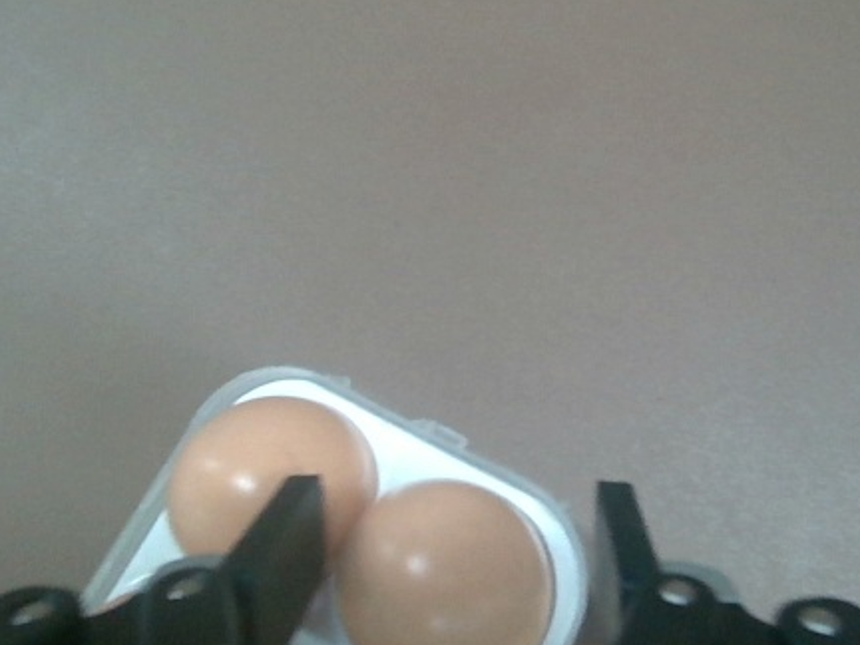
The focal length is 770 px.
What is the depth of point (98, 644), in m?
0.109
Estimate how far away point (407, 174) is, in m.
0.247
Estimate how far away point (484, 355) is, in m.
0.221
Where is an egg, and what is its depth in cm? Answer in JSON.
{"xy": [448, 584], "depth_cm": 14.7}
